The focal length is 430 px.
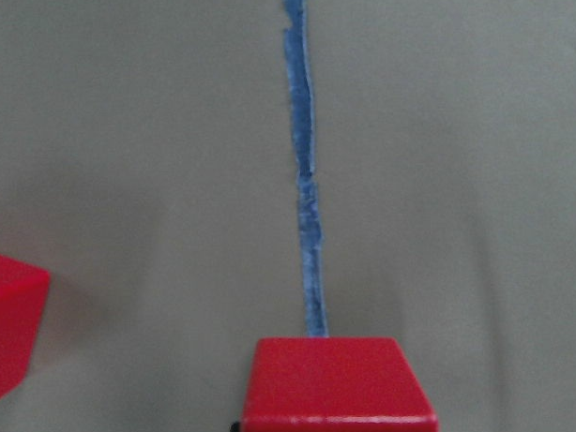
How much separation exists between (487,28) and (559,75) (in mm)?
32

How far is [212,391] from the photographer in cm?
17.6

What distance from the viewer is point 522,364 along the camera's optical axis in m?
0.170

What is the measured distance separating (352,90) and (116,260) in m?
0.114

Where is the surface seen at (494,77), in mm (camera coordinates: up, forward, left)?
(52, 161, -77)

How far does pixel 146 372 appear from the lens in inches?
6.94

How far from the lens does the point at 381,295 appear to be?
0.558 ft

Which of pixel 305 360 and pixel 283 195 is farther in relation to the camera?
pixel 283 195

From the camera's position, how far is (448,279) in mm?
168

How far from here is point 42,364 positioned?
0.178m

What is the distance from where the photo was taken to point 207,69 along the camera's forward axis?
165 millimetres

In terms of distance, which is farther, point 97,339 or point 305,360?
point 97,339

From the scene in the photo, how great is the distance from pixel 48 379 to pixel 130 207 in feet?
0.263

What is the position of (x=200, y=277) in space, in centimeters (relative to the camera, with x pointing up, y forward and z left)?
(-2.5, 17.2, 3.5)

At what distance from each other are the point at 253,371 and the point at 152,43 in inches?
4.93

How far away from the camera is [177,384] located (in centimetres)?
17.6

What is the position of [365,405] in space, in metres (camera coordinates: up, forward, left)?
(-0.048, 0.109, -0.019)

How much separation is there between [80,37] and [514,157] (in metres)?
0.172

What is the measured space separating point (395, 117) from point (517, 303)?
0.086 metres

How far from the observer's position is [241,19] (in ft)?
0.536
